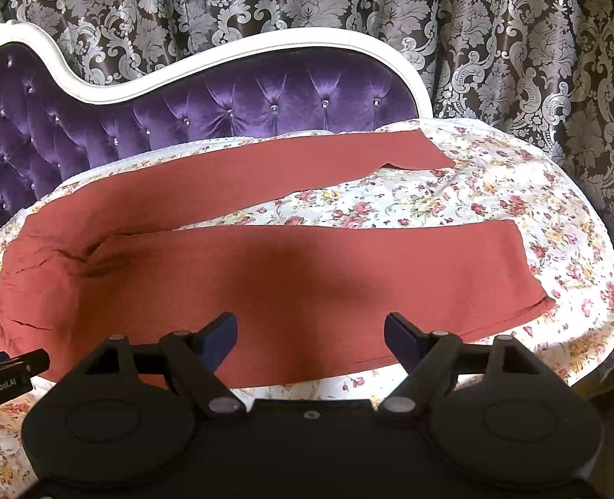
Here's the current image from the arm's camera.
1. I want the depth gap: how far behind the surface at column 511, row 357 is the surface at column 353, row 93?
Options: 176 mm | 757 mm | 286 mm | 465 mm
465 mm
2. Depth-wise, the surface at column 116, row 437 or the surface at column 189, row 290: which comes first?
Options: the surface at column 116, row 437 | the surface at column 189, row 290
the surface at column 116, row 437
3. Please give distance of the surface at column 275, row 82 from the surface at column 387, row 42.
Options: 117 mm | 262 mm | 175 mm
262 mm
4. Distance of the surface at column 567, row 213 from the lens?
Options: 368 mm | 143 mm | 590 mm | 229 mm
368 mm
5. Compute the norm of the vector from the surface at column 353, row 93 to the surface at column 189, row 290.
Options: 479 mm | 254 mm | 134 mm
479 mm
6. how far is the surface at column 567, row 213 from the surface at column 116, row 437 in real life
Options: 598 mm | 1257 mm
598 mm
